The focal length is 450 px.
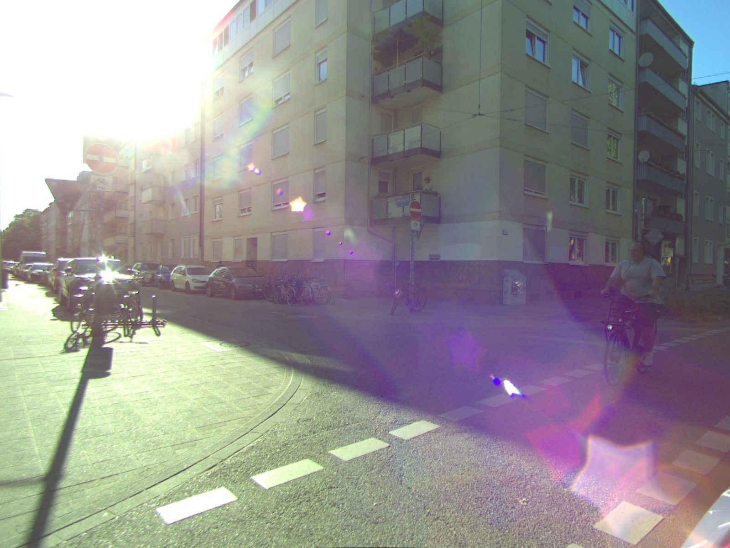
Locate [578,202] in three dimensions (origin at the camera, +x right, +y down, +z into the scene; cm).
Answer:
(1011, -328, 2119)

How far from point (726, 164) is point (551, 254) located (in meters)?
30.0

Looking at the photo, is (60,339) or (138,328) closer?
(60,339)

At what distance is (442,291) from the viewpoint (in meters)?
19.6

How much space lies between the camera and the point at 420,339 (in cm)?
908

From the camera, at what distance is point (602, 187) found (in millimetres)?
22854

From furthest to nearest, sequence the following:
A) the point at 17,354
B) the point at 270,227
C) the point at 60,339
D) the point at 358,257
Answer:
the point at 270,227 > the point at 358,257 > the point at 60,339 > the point at 17,354

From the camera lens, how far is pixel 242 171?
28.3 meters

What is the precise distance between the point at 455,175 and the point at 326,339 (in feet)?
39.8

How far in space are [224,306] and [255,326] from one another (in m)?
5.28

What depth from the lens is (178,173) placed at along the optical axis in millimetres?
37497

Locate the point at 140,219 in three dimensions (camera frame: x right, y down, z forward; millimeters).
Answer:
(-23442, -5499, 47810)

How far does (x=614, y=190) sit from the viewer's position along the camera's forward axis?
24.1 metres

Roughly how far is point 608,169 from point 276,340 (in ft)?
70.0

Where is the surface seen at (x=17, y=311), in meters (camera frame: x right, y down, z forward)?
(-9.91, 1.03, 13.14)

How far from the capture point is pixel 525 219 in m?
18.4

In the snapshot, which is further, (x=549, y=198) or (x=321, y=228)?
(x=321, y=228)

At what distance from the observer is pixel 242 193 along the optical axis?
28523mm

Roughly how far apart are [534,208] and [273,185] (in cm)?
1398

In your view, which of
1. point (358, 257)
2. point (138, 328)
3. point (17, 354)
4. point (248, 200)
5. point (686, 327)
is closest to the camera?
point (17, 354)

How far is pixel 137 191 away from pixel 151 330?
43222 mm

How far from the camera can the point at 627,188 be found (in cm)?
2486

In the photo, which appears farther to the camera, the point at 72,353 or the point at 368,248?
the point at 368,248
